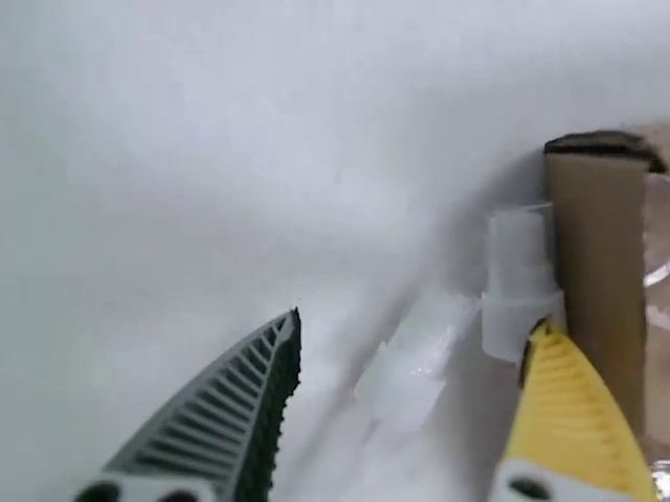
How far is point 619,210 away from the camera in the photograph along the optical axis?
104 millimetres

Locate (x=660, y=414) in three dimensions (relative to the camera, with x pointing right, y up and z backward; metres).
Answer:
(0.071, -0.035, -0.103)

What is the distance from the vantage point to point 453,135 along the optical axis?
0.135 metres

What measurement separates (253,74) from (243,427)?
0.308 feet

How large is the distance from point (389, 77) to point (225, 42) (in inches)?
1.84

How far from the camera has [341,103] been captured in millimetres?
134

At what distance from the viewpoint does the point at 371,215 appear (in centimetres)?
14.0

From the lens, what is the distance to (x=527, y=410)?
9.2 centimetres

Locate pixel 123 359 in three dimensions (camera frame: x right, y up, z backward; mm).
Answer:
(-68, -34, -151)

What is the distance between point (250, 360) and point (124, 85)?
3.42 inches

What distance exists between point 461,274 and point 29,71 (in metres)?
0.138

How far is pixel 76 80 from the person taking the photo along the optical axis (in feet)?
0.440

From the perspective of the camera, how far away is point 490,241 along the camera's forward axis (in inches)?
4.80

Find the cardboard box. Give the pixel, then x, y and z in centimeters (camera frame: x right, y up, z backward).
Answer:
(594,251), at (6.2, 0.0, -11.4)

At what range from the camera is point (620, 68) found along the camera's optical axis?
131 mm
